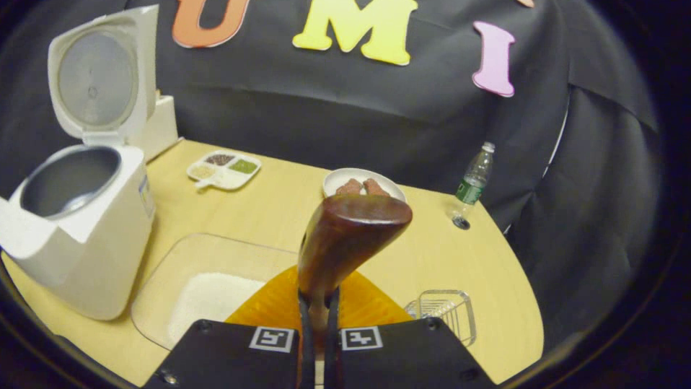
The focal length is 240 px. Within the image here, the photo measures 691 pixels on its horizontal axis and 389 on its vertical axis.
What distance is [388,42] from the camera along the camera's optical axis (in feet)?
1.801

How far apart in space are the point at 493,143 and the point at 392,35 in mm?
544

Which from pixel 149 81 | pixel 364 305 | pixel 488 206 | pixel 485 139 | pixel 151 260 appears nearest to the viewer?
pixel 364 305

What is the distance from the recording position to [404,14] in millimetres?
494

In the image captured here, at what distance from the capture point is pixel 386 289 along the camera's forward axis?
0.342m

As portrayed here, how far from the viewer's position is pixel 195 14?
14.99 inches

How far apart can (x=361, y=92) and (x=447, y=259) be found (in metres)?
0.553

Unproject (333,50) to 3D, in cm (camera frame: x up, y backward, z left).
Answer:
(47.8, -56.0, 2.0)

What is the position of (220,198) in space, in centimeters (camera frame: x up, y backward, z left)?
(-1.5, -43.6, 26.0)

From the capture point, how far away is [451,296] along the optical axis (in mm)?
338

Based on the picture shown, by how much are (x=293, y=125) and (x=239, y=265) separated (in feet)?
1.694

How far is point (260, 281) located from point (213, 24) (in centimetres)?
79.9

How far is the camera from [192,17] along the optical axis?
0.386 metres

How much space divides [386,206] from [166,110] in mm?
672

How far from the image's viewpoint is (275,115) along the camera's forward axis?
25.72 inches

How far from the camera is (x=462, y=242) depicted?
0.478 metres

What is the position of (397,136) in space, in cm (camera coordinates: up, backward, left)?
(20.1, -69.8, -16.6)

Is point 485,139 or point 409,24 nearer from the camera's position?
point 409,24

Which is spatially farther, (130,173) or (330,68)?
(330,68)

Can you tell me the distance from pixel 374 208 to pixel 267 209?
0.408 metres

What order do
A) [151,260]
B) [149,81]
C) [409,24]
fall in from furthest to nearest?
[409,24] → [151,260] → [149,81]

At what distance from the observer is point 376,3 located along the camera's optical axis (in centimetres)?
47.5

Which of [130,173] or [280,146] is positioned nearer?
[130,173]
